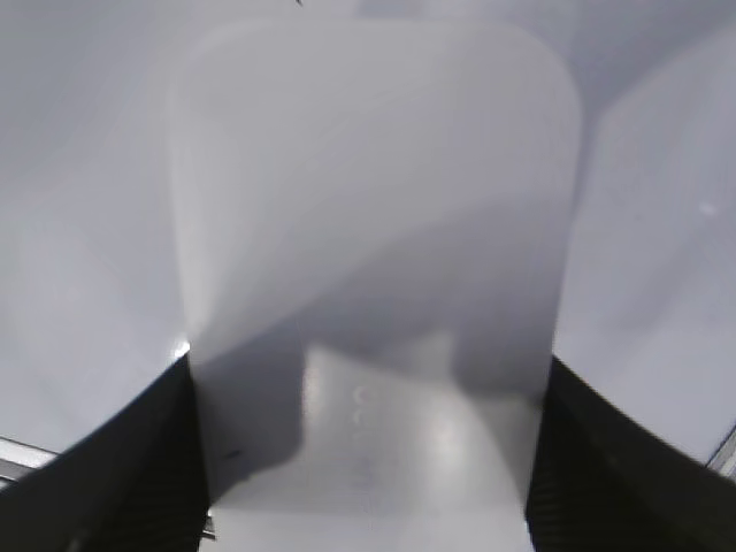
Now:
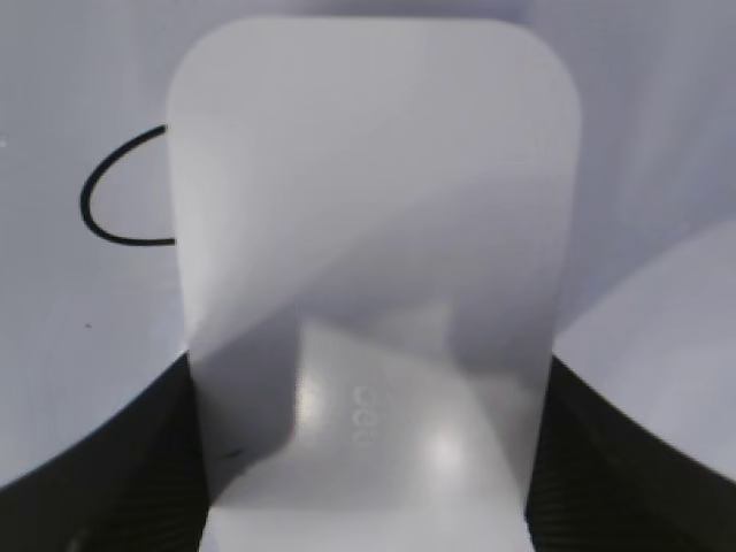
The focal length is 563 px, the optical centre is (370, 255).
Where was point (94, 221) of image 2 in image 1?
out of view
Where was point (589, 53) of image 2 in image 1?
out of view
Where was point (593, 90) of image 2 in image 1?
out of view
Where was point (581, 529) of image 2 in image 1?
on the gripper
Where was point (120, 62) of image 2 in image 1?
out of view
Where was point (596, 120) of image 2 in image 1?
out of view
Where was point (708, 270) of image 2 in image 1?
out of view
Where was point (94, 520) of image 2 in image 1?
on the gripper
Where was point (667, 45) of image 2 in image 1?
out of view
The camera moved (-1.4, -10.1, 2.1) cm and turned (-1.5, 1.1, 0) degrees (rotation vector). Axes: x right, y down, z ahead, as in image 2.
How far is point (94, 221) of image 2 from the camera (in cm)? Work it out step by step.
Same point in image 1: out of view, so can't triangulate
Estimated depth ≈ 12.7 cm
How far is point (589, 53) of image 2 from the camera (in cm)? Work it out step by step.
Same point in image 1: out of view, so can't triangulate
Estimated depth ≈ 11.4 cm
